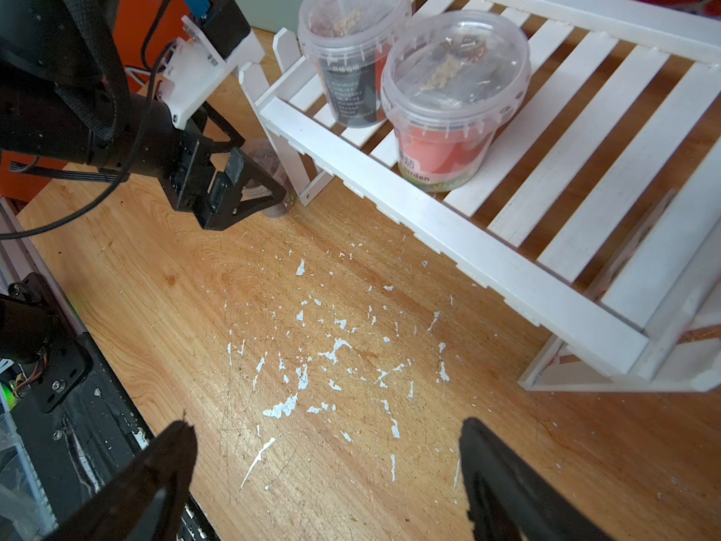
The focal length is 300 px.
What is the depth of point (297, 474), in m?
0.277
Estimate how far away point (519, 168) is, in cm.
20.0
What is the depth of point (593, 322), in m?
0.145
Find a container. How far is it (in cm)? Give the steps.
Location: (458, 70)
Endpoints: (389, 54), (498, 126)
Size in the image = √((498 - 389)² + (126 - 54)²) = 131 px
True size ≈ 6.6 cm
Distance from the camera = focal length · true size / size in the image = 300 · 6.6 / 131 = 15.1 cm
